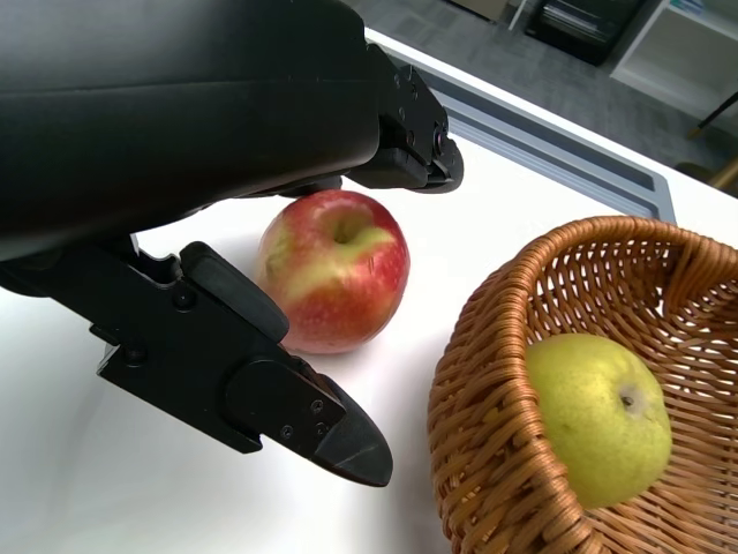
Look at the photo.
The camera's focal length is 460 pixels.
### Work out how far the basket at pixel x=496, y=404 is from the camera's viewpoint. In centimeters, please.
12.6 cm, roughly.

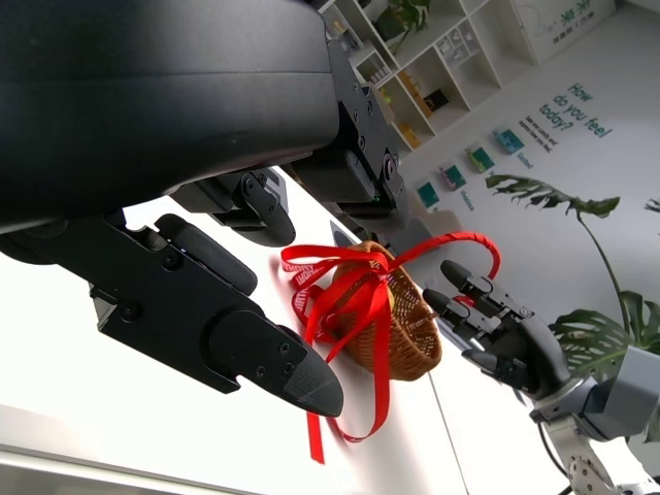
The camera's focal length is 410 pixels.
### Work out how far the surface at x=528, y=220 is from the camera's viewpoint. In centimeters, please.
305.3 cm, roughly.

